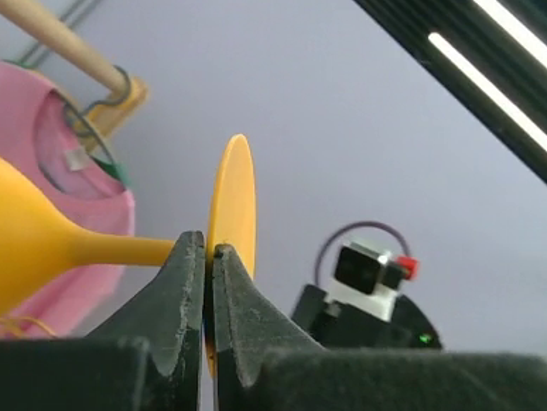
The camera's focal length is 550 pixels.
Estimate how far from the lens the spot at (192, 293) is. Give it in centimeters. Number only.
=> 10.1
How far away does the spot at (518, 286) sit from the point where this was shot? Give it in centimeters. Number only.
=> 93.2
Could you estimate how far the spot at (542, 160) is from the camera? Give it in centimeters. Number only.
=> 337.7
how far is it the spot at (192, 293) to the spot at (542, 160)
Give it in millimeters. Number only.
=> 3642
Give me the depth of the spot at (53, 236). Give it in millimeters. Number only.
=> 139
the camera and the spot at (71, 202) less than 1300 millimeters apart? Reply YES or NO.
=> YES
